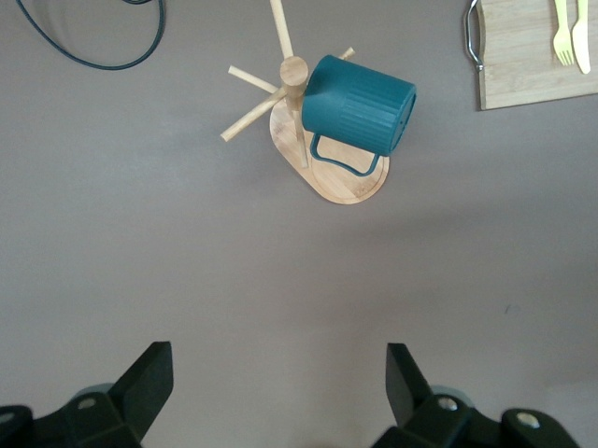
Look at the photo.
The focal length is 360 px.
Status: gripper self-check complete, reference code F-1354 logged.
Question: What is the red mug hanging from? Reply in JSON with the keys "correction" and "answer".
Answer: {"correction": "The mug is teal, not red.", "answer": "a wooden stand with pegs"}

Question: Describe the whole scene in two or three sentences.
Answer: A teal mug hangs on a wooden peg stand on a grey surface, seen from above. A wooden board with a metal handle holds a pale yellow fork and knife at the upper right, and a dark cord curves in at the upper left. Two black gripper fingers reach in from the bottom of the view.

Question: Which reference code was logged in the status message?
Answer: The logged reference code is F-1354.

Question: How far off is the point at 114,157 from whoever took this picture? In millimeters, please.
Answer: 598 millimetres

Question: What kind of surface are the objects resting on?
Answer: They are resting on a plain, smooth grey surface.

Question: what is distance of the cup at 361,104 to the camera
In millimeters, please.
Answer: 348 millimetres

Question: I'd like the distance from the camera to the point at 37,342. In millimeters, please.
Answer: 657 millimetres

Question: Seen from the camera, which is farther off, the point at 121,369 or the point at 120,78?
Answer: the point at 121,369

